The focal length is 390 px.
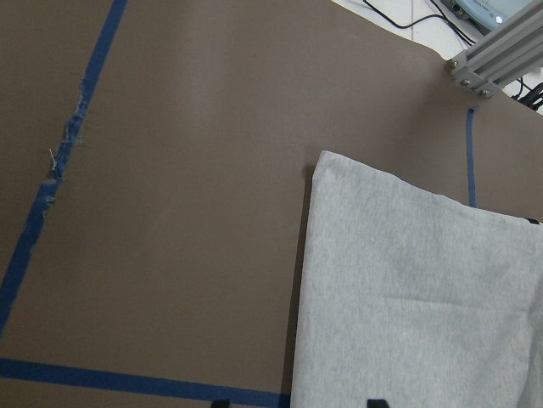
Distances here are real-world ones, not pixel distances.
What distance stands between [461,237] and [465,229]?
0.010 m

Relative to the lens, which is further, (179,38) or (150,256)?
(179,38)

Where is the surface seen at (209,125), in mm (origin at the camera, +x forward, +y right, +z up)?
(326, -52, 66)

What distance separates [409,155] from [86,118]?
0.308 m

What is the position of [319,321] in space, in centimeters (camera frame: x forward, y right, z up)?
(30.9, 3.8, -9.1)

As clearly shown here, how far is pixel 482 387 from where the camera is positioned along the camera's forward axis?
36.3 cm

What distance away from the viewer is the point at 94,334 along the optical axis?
0.816 feet

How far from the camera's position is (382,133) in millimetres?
407

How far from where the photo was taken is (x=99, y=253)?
0.864 ft

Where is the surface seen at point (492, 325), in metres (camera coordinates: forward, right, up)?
(0.391, 0.220, -0.120)

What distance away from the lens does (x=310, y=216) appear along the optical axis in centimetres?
33.6

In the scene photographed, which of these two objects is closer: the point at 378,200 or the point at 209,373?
the point at 209,373

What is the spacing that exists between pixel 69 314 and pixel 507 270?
0.422 metres

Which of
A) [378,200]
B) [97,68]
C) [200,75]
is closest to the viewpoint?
[97,68]

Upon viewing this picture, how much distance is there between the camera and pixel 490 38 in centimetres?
43.6

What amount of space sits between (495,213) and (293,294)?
27.5cm

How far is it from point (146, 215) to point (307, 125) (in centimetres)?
17.2

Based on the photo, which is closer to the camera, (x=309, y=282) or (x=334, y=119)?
(x=309, y=282)

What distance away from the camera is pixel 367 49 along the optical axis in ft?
1.426

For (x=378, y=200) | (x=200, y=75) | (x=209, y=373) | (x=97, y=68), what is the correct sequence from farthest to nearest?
(x=378, y=200) → (x=200, y=75) → (x=97, y=68) → (x=209, y=373)

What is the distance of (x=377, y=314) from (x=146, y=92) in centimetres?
26.5

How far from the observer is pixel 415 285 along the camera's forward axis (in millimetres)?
365

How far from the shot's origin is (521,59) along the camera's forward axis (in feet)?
1.416
